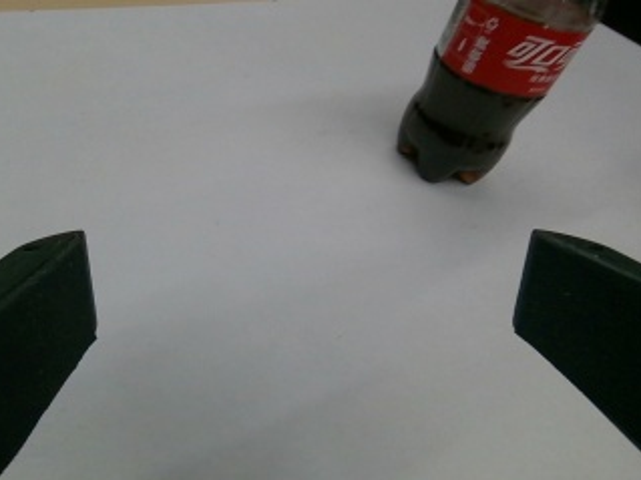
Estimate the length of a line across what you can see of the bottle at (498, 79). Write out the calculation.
True span ≈ 6.0 cm
Edge pixels: (442, 38), (535, 105)
Span in the image = √((535 − 442)² + (105 − 38)²) = 115 px
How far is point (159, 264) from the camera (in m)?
0.193
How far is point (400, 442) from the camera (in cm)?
16.4
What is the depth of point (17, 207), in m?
0.197
